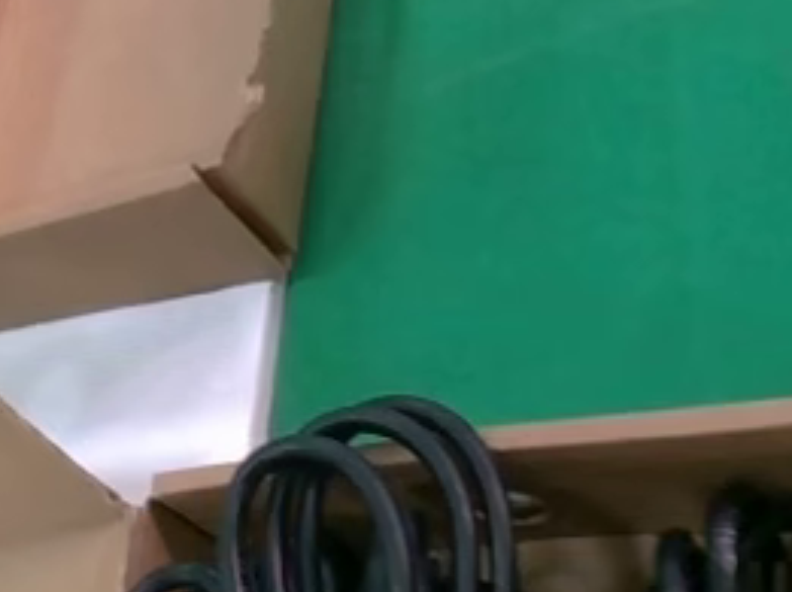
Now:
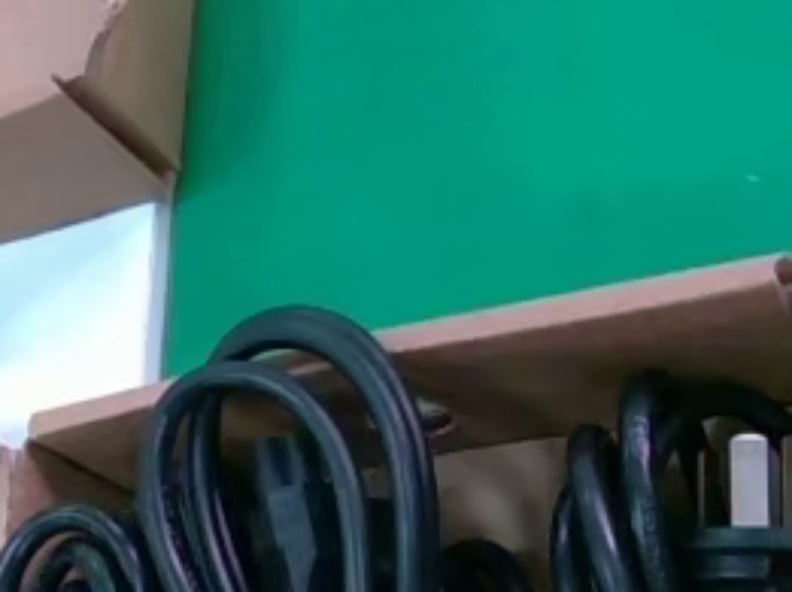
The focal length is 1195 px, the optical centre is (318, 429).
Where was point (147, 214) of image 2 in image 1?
[263, 291]
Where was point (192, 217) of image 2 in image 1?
[305, 297]
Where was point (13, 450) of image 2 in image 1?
[135, 507]
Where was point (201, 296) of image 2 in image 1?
[309, 374]
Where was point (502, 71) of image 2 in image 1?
[607, 186]
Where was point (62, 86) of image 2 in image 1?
[199, 174]
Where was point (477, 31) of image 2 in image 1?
[586, 147]
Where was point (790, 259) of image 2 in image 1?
out of view
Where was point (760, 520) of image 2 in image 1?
out of view
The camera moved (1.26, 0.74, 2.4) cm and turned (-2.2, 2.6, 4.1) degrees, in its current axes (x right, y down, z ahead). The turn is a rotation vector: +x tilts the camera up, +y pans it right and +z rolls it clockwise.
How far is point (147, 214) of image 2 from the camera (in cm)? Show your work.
Match in image 1: (263, 291)
Lens distortion: small
Corrected for the turn = (263, 291) rotated by (2.2, -2.6, -4.1) degrees = (197, 250)
Disparity in x = 197 − 147 = 50 px
Pixels from centre = 197 − 318 = -121 px
Depth = (focal length × move right − pixels from centre × move ahead) / disparity = (1195 × 1.26 − (-121) × 2.4) / 50 = (1505.7 − (-290.4)) / 50 = 1796.1 / 50 = 35.9 cm
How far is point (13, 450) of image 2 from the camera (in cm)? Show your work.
Match in image 1: (135, 507)
Lens distortion: small
Corrected for the turn = (135, 507) rotated by (2.2, -2.6, -4.1) degrees = (84, 476)
Disparity in x = 84 − 13 = 71 px
Pixels from centre = 84 − 318 = -234 px
Depth = (focal length × move right − pixels from centre × move ahead) / disparity = (1195 × 1.26 − (-234) × 2.4) / 71 = (1505.7 − (-561.6)) / 71 = 2067.3 / 71 = 29.1 cm
